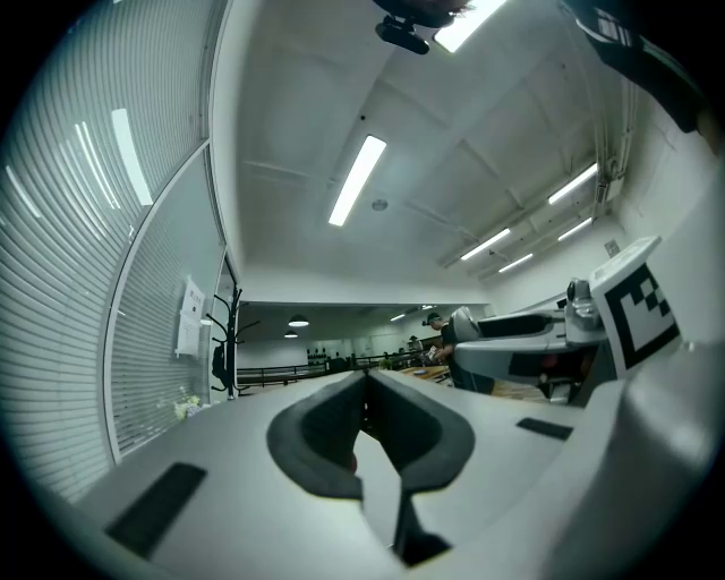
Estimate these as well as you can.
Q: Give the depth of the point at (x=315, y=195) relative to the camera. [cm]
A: Approximately 241.9 centimetres.
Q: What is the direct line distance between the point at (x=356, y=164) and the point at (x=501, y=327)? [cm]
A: It's about 175.0 centimetres.
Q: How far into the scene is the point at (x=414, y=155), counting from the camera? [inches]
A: Looks like 80.8 inches.
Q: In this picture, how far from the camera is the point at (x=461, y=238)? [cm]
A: 398.4 centimetres from the camera.
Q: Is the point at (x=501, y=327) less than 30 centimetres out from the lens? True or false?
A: True.
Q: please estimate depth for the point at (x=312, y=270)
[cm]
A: 297.3 centimetres, roughly.
